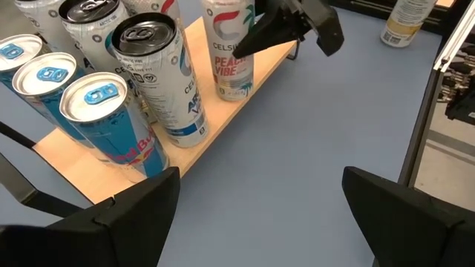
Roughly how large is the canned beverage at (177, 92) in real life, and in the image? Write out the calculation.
Actual size ≈ 15.1 cm
Edge pixels: (132, 17), (204, 137)
Apparent size = √((204 - 132)² + (137 - 17)²) = 140 px
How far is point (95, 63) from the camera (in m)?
0.231
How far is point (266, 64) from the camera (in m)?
0.393
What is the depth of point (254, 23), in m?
0.255
